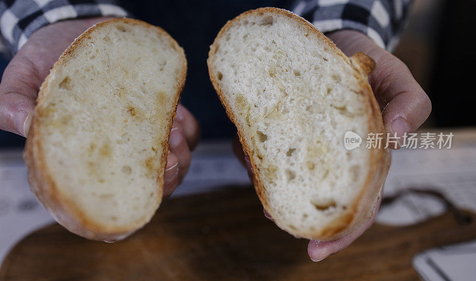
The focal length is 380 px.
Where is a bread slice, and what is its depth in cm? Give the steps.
Location: (300, 120)
Opposite edges: (252, 11), (348, 232)
Span in pixels = sqrt((348 - 252)^2 + (232 - 11)^2) = 241 px
Actual span ≈ 14.5 cm
Depth = focal length * actual span / span in pixels = 380 * 14.5 / 241 = 22.9 cm
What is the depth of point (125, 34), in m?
0.262
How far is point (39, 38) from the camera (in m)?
0.280
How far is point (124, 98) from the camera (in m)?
0.240
